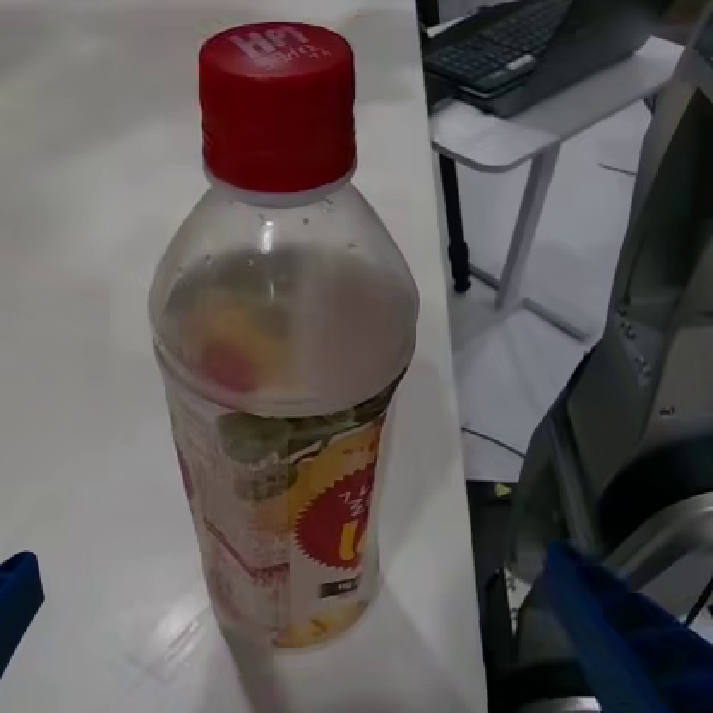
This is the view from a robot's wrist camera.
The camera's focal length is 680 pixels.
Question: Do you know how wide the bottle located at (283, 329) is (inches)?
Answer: Roughly 2.5 inches.

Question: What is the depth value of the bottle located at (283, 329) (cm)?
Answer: Looks like 14.5 centimetres.

